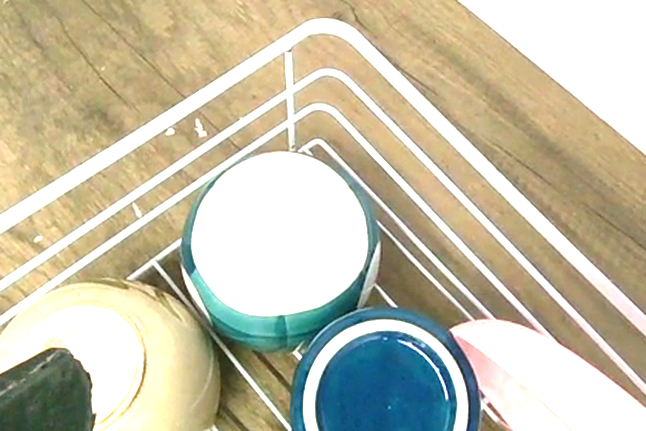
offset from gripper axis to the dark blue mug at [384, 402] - Right 0.007 metres, down 0.126 metres
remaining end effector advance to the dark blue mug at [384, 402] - 0.118 metres
